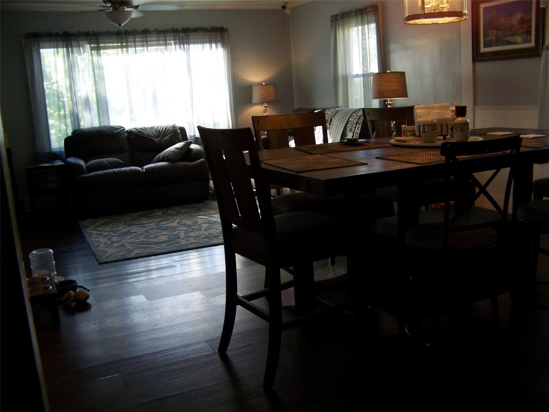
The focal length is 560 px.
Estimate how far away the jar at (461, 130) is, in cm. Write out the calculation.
Endpoints: (461, 117), (461, 141)
Actual size ≈ 12.4 cm
Size in the image = 141 − 117 = 24 px
Distance from the camera = focal length × actual size / size in the image = 560 × 12.4 / 24 = 289.3 cm
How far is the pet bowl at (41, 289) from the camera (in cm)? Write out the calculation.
Endpoints: (28, 292), (51, 287)
Actual size ≈ 13.6 cm
Size in the image = √((51 − 28)² + (292 − 287)²) = 24 px
Distance from the camera = focal length × actual size / size in the image = 560 × 13.6 / 24 = 317.3 cm
